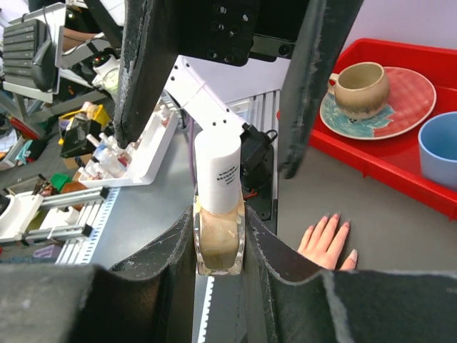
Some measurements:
- Measure the straight-line distance from the plate at pixel x=411, y=101 to the tray at pixel x=368, y=158.
- 21.5 centimeters
- The tan cup at pixel x=360, y=89 — depth?
- 52.3 centimeters
- At what distance from the camera does the tray at pixel x=368, y=158 appear?
- 45.6 centimeters
- between the bottle at pixel x=219, y=229 and the plate at pixel x=411, y=101 which is further from camera
- the plate
- Not the length, the width: how wide is the bottle at pixel x=219, y=229?
- 2.0 centimeters
